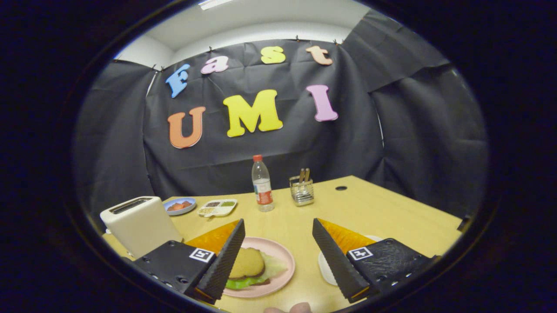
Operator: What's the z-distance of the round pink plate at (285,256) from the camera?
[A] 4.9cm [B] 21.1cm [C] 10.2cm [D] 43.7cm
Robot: B
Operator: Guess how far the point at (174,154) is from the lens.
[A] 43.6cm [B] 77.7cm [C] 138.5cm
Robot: B
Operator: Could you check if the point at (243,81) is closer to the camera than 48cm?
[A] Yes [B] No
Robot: B
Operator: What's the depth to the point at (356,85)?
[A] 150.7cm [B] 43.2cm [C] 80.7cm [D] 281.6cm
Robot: C
